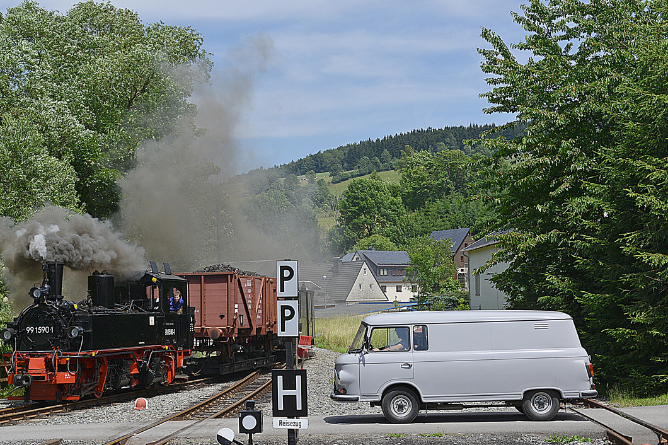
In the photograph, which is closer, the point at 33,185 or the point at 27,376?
the point at 27,376

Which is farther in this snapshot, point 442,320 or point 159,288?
point 159,288

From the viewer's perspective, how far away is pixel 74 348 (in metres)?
17.7

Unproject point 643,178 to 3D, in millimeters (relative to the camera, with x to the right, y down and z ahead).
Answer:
(7264, -1051, 18942)

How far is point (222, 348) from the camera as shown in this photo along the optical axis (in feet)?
82.7

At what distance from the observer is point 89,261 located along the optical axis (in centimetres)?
2008

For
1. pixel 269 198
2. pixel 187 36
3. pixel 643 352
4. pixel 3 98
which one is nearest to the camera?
pixel 643 352

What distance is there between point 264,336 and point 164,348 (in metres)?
9.18

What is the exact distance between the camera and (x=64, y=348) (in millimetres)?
17741

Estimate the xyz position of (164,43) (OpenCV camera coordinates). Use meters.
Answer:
(-8.85, -9.34, 41.04)

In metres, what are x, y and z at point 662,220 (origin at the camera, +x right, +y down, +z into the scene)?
(7.46, -0.06, 18.36)

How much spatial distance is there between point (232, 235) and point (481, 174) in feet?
71.8

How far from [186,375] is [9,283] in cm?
718

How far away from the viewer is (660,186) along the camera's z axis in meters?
18.5

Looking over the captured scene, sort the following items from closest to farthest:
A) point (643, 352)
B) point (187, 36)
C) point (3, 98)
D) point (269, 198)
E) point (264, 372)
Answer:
point (643, 352), point (264, 372), point (3, 98), point (187, 36), point (269, 198)

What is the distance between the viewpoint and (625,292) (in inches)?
787

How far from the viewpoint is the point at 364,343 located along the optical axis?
15274 mm

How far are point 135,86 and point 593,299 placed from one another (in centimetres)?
2497

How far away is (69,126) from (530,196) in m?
18.8

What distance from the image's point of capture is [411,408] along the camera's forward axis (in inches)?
600

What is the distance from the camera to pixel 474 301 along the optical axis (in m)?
47.7

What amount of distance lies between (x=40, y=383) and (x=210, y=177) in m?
23.7

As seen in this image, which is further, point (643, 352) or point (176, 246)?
point (176, 246)
